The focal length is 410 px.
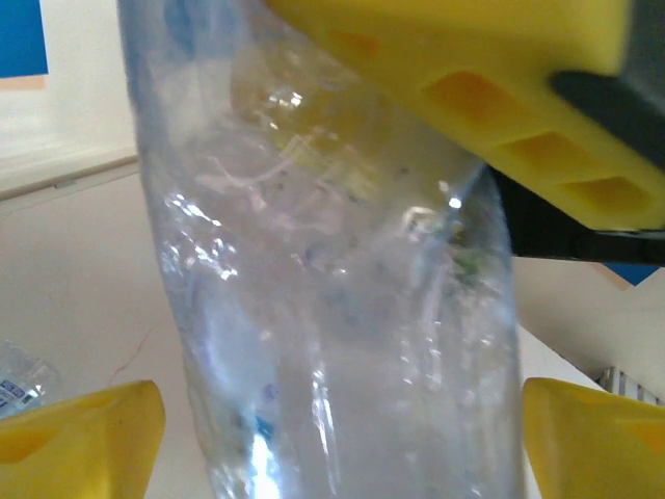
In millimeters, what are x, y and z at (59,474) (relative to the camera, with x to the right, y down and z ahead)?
(-42, 34, 62)

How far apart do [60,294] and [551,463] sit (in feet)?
1.481

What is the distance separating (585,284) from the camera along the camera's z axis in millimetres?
612

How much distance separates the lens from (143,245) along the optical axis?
48.0 centimetres

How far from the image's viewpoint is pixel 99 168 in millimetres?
550

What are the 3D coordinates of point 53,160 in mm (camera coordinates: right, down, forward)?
(-342, -108, 495)

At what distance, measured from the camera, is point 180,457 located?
1.128 ft

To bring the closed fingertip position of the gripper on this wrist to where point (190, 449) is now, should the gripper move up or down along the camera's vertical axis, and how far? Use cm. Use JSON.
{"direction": "down", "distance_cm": 13.9}

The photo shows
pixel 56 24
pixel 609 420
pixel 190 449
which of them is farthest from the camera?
pixel 56 24

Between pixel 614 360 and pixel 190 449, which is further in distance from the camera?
pixel 614 360

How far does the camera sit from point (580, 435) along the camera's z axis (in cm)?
7.1

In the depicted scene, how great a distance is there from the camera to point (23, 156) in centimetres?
46.3

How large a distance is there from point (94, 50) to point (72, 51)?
0.077 ft

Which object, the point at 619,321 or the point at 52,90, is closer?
the point at 52,90

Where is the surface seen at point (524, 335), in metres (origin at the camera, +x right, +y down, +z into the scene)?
(0.289, 0.130, 0.614)

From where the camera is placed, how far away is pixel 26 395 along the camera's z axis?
0.950 feet

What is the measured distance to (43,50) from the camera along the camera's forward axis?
0.412 m

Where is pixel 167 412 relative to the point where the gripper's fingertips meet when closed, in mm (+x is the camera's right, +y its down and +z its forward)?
(-151, 112, 272)

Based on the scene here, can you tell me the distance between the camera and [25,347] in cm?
35.9

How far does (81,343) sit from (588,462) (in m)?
0.421

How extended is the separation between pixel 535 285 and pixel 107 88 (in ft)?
2.208

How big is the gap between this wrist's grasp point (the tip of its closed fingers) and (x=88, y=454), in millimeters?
50

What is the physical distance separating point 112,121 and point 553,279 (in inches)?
26.61

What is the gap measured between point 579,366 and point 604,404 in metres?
0.714

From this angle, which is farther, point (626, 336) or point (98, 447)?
point (626, 336)

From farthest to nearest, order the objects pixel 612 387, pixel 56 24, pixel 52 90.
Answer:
pixel 612 387 → pixel 52 90 → pixel 56 24

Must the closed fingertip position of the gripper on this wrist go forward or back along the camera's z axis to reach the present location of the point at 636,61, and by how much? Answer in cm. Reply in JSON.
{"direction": "back", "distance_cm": 5.9}
